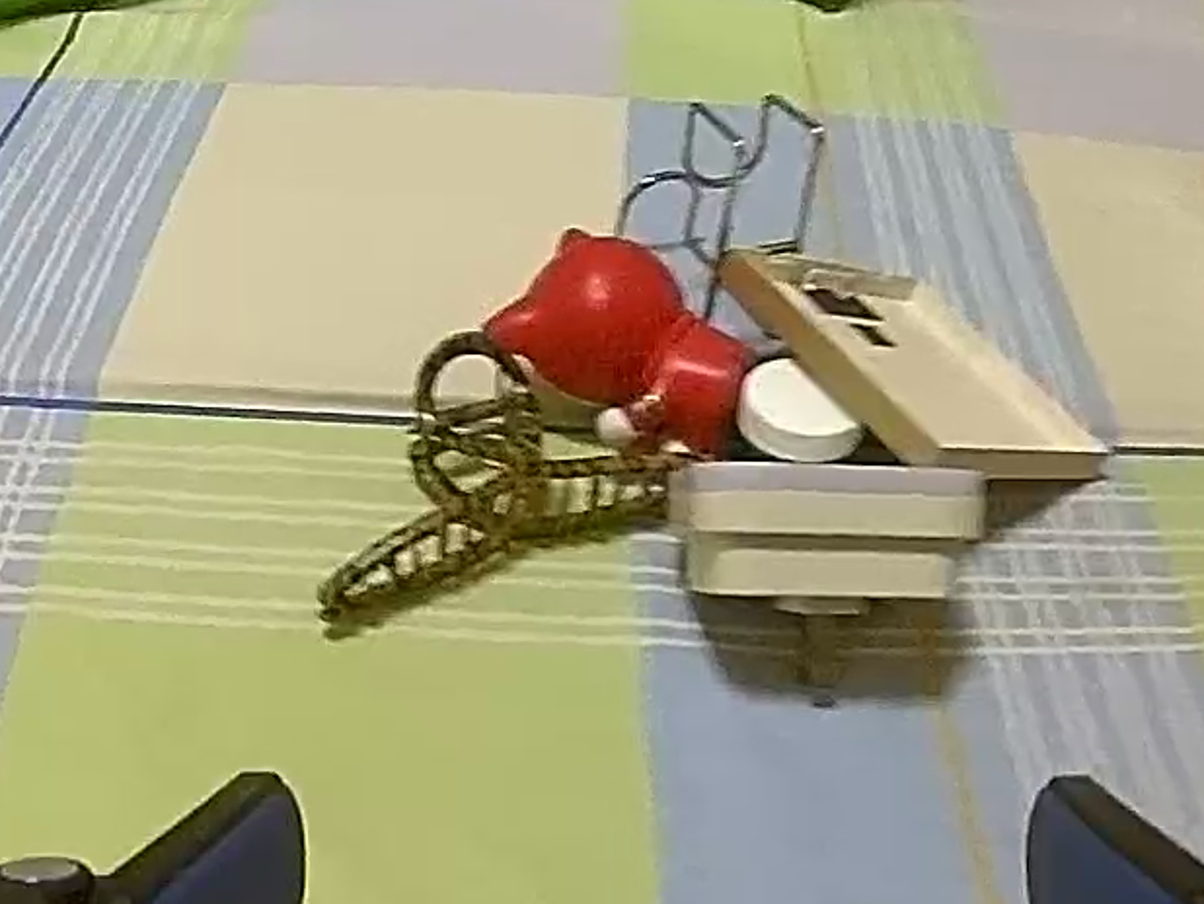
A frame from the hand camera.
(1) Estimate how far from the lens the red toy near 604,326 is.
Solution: The camera is 14.5 inches from the red toy near 604,326.
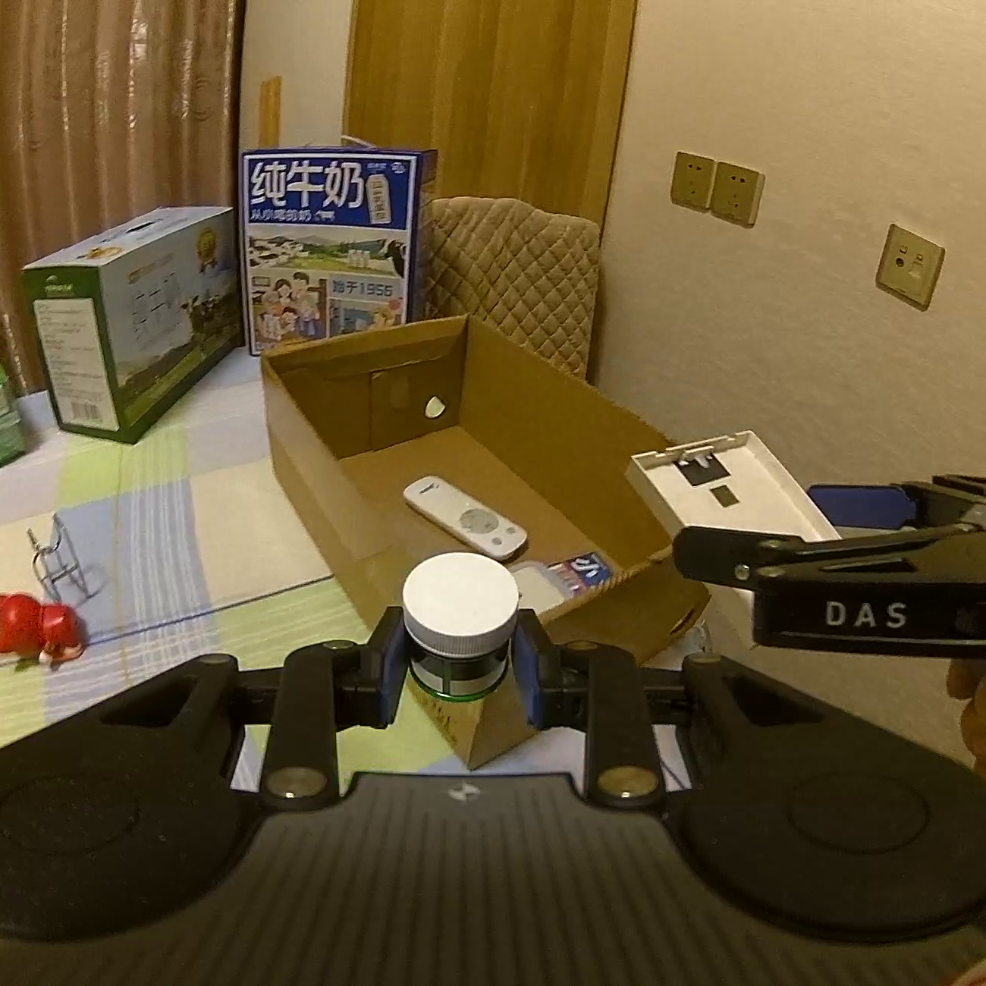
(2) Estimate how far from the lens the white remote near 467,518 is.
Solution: The camera is 18.5 inches from the white remote near 467,518.
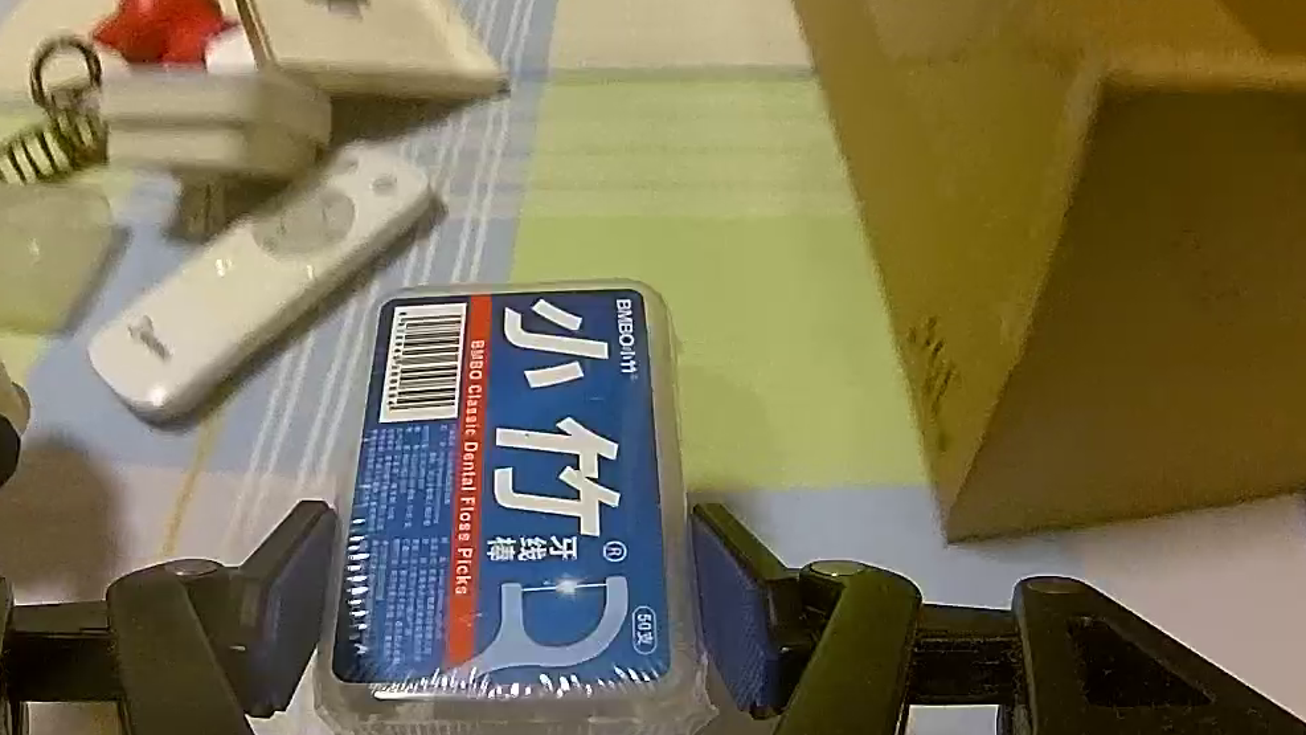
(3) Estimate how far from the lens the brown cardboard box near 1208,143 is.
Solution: The camera is 4.9 inches from the brown cardboard box near 1208,143.
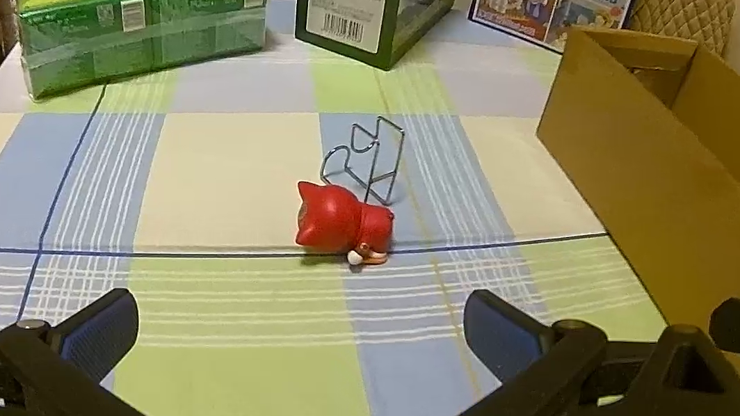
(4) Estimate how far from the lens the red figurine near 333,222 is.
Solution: The camera is 13.6 inches from the red figurine near 333,222.
